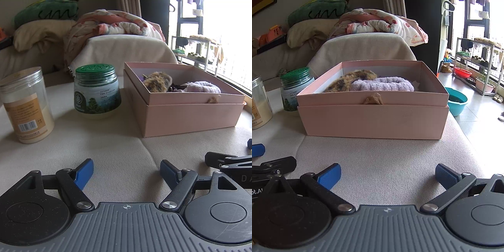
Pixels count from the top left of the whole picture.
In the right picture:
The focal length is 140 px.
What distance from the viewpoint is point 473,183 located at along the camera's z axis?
68 mm

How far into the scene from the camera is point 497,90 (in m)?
1.478

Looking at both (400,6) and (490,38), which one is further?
(490,38)

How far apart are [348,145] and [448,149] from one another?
0.130 meters

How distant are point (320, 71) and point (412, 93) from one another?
14.08 inches

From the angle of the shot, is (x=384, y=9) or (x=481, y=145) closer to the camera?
(x=384, y=9)

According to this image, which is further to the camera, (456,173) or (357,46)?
(357,46)

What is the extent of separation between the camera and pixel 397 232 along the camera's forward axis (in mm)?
41

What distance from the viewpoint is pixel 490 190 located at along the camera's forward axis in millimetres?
57

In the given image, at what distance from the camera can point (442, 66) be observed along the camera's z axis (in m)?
2.333

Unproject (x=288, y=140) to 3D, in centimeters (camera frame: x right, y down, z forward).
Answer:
(-14.2, 2.2, 19.4)

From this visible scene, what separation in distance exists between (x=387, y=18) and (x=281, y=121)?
1.712 feet

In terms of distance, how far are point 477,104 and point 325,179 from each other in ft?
5.654

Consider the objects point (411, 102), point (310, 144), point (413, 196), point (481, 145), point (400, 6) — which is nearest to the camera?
point (413, 196)

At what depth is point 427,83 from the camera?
0.807 ft

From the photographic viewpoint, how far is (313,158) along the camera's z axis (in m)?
0.166

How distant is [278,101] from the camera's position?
0.325m

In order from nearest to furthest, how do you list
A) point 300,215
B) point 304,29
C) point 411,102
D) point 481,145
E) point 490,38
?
point 300,215 → point 411,102 → point 304,29 → point 481,145 → point 490,38

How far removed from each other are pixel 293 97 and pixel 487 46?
2.326m

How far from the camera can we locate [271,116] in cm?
26.0

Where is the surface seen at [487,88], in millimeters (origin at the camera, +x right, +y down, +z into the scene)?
(1489, -530, 1503)

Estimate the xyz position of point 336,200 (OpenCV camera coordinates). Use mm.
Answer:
(-21, 36, 61)

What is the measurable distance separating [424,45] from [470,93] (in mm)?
1197
